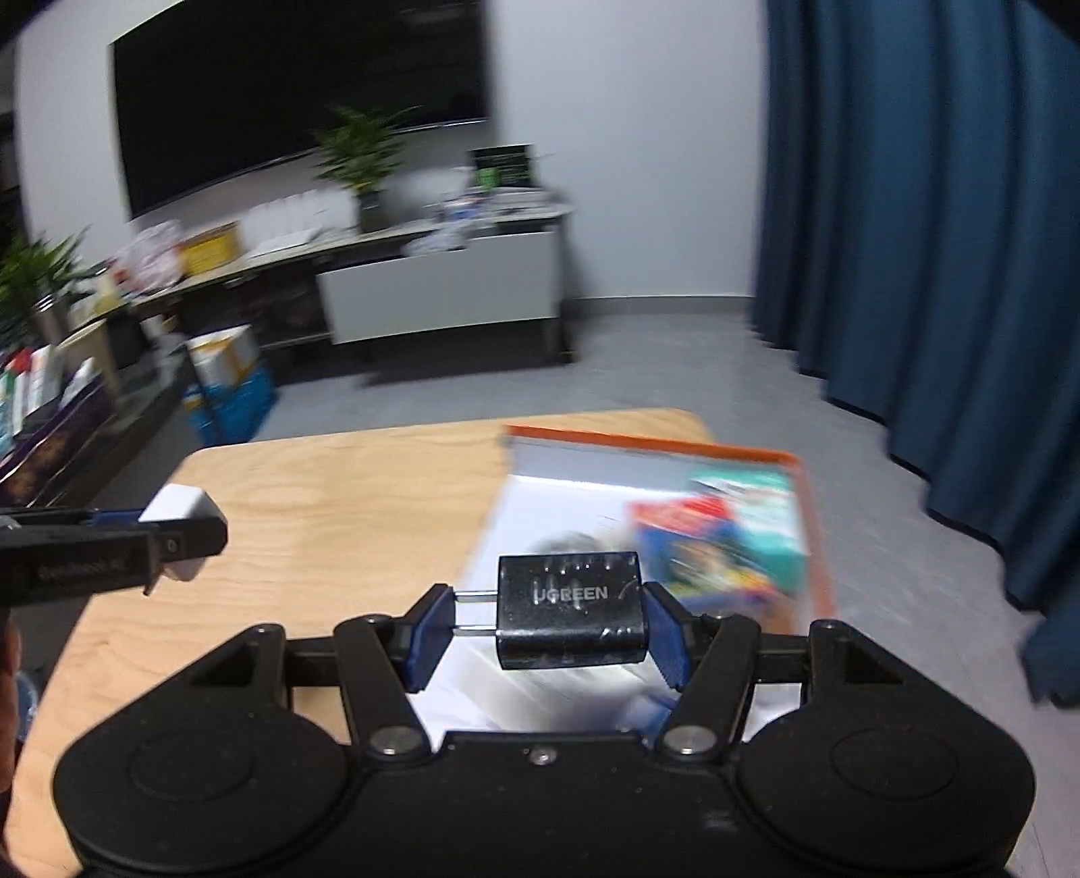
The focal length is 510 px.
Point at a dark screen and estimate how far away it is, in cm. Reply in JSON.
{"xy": [296, 89], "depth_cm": 109.8}
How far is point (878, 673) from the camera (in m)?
0.07
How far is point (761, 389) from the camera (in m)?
1.37
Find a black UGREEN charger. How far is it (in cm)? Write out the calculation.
Pixel: (570, 607)
Endpoints: (496, 614), (645, 607)
Size in the image = sqrt((645 - 496)^2 + (614 - 607)^2) = 149 px
Real size ≈ 3.6 cm
Distance from the camera = focal length * real size / size in the image = 510 * 3.6 / 149 = 12.3 cm
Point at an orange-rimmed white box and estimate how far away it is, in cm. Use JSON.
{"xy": [647, 443], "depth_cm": 38.9}
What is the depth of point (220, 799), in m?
0.04
